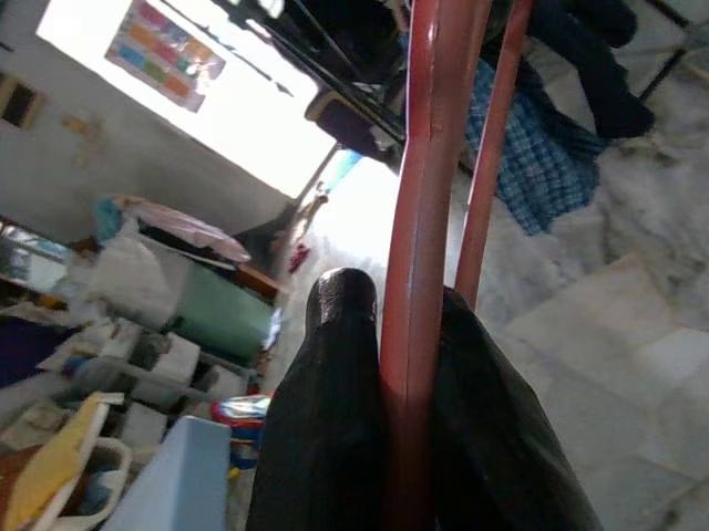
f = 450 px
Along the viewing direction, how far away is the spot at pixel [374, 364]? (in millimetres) 66 millimetres
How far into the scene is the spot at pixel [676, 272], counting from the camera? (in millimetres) 854 millimetres
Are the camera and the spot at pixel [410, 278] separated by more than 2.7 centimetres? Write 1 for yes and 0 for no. 1
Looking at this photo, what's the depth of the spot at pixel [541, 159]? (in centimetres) 58.3 centimetres
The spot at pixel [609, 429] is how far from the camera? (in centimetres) 82.1 centimetres
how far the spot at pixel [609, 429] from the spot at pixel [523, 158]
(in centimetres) 56.0 centimetres
